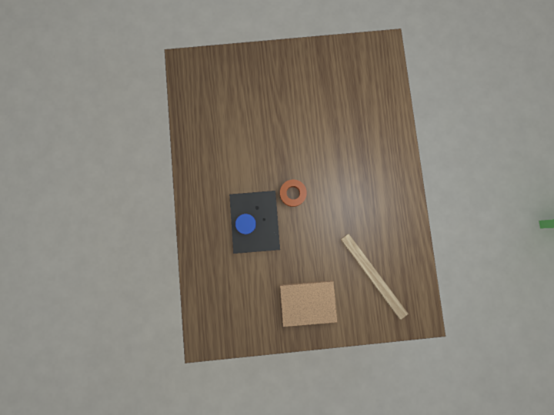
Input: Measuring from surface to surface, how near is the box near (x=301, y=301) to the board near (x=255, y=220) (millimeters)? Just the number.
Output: 80
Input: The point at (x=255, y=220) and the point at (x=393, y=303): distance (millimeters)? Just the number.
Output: 365
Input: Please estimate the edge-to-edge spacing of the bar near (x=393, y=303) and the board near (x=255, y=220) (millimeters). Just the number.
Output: 142
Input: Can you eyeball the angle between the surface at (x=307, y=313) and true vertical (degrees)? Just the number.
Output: 90
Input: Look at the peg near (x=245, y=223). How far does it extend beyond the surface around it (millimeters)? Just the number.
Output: 12
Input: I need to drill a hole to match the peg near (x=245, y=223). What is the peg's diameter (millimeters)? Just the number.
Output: 45
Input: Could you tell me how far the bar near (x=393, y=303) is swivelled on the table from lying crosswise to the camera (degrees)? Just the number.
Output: 54
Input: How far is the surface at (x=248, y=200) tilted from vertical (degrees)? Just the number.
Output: 90
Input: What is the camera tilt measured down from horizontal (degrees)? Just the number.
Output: 84
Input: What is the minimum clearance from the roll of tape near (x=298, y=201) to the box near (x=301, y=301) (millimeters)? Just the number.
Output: 177
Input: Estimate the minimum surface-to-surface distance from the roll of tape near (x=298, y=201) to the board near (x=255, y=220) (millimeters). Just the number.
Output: 10
